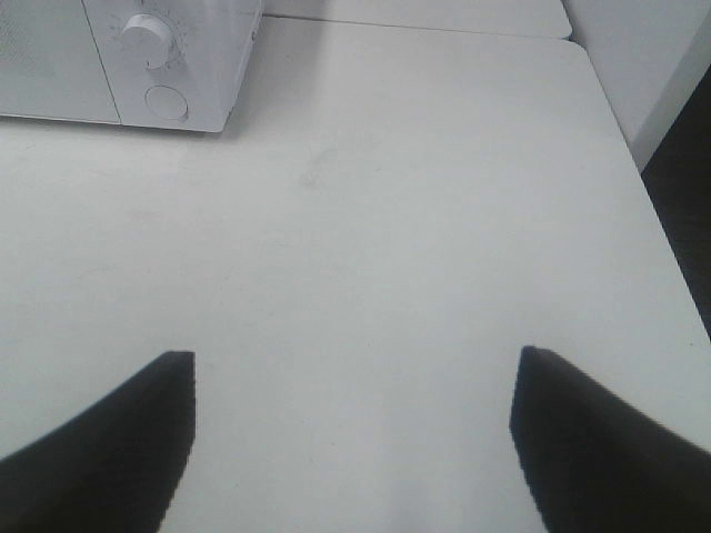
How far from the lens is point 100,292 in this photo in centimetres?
41.6

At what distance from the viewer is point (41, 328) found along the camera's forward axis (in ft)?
1.295

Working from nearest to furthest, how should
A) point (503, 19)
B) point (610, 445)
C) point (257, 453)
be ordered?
point (610, 445), point (257, 453), point (503, 19)

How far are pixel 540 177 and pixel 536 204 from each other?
4.0cm

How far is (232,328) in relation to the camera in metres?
0.404

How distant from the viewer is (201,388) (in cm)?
37.4

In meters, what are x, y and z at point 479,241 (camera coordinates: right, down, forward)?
(0.105, -0.003, 0.474)

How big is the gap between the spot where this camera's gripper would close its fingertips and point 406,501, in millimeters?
251

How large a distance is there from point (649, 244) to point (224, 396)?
37.6 cm

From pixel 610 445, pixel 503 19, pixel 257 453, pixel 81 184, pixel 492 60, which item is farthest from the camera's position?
pixel 503 19

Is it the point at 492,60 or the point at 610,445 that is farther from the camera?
the point at 492,60

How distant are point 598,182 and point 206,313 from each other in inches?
14.99

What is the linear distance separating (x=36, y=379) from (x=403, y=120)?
396 millimetres

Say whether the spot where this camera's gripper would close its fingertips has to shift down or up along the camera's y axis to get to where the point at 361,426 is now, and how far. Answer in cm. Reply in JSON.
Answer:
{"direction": "down", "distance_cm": 8.8}

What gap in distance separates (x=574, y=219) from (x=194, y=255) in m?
0.331

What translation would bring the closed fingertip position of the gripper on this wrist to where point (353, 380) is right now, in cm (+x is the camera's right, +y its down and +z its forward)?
(-0.2, 6.2, 26.4)

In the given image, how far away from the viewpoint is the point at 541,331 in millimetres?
420

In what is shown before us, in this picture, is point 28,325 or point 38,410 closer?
point 38,410

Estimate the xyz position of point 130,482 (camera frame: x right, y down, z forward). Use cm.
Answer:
(-3.5, 3.7, 8.7)

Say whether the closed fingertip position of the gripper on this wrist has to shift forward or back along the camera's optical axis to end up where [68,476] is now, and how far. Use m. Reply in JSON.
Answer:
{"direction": "back", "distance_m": 0.049}

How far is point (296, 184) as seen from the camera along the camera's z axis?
1.646 feet

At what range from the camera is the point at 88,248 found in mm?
442

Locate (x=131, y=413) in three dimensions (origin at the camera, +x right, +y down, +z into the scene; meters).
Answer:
(-0.036, 0.027, 0.089)

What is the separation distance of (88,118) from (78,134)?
27 millimetres

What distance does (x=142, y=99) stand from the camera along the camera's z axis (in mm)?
488

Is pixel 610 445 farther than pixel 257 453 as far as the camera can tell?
No

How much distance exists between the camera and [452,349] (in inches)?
15.92
